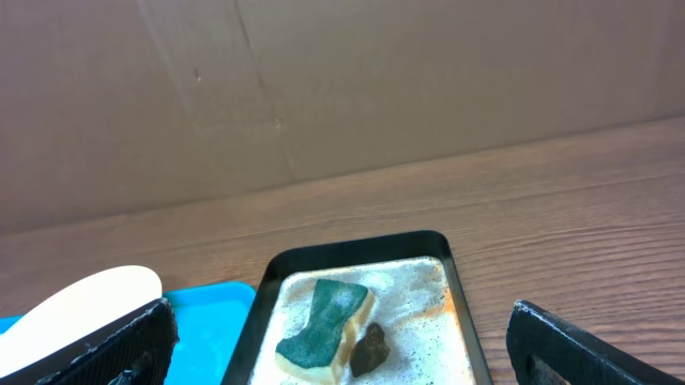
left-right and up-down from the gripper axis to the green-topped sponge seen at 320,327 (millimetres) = left 16, down 149
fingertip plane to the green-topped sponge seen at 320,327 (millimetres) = 140
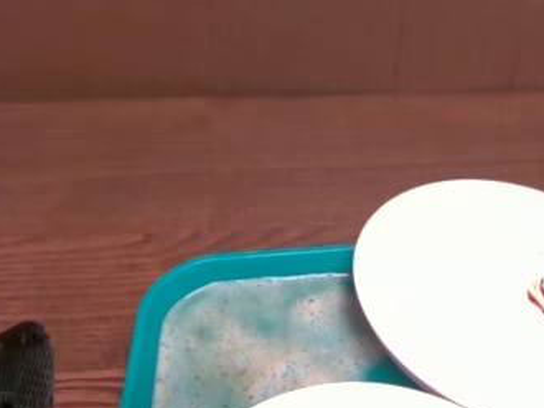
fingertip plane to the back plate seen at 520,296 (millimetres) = 191
